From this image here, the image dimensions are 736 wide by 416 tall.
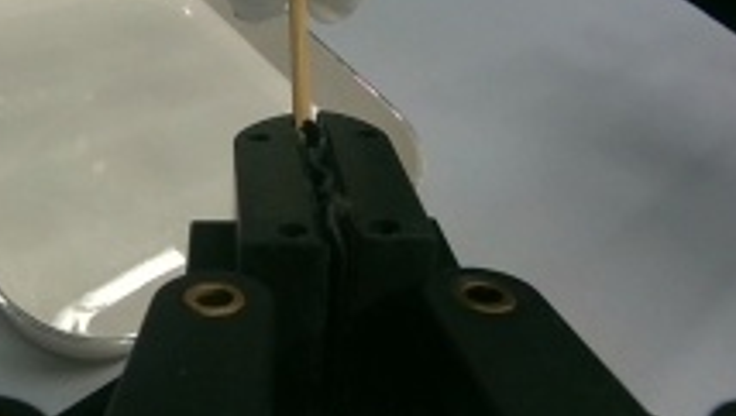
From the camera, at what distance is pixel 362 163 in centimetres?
9.4

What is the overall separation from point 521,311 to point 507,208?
0.212m

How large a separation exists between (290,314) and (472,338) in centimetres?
2.0

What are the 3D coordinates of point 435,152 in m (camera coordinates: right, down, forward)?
(0.024, -0.021, 0.287)

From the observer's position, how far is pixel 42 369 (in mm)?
165

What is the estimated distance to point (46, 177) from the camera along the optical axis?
0.648 feet

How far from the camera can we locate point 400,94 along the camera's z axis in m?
0.303

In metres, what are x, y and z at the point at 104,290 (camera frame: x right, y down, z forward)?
(-0.067, 0.021, 0.184)

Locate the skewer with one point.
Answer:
[297, 60]

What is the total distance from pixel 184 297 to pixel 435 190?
20.6cm

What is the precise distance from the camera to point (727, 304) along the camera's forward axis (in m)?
0.301

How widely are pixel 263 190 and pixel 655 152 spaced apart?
30.3cm

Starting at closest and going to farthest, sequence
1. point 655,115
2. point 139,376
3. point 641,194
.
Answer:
point 139,376, point 641,194, point 655,115

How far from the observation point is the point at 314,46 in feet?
0.877

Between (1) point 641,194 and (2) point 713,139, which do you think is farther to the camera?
(2) point 713,139

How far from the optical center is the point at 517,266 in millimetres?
264

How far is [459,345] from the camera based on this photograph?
69 mm

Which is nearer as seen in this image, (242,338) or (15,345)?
(242,338)
